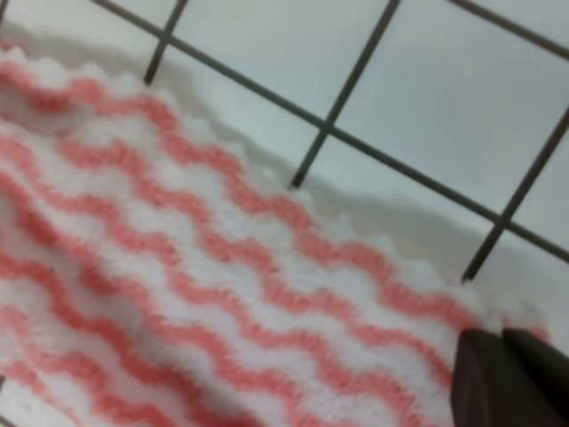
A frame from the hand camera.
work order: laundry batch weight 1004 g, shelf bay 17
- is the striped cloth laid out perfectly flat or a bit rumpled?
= a bit rumpled
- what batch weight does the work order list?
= 1004 g
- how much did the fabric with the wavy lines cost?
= i can't tell its price from a photo.
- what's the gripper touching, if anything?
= the dark tip at the bottom right looks to be at the red and white cloth, but i can't tell if it's gripping it.
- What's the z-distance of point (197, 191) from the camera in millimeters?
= 144
